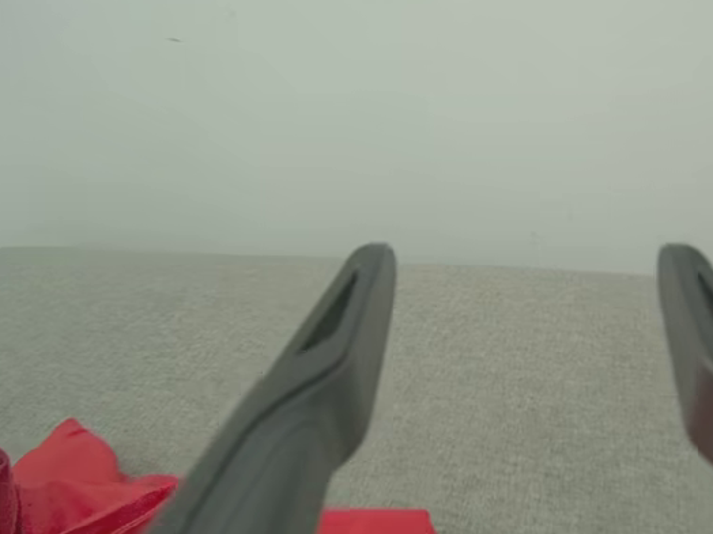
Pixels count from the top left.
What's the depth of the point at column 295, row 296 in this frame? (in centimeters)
Around 49.4cm.
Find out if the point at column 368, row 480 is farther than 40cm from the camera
No.
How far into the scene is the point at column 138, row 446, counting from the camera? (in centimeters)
Around 36.7cm.
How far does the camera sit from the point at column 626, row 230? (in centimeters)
Around 62.9cm.
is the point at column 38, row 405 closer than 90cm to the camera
Yes.
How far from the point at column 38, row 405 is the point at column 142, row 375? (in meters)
Around 0.053m.
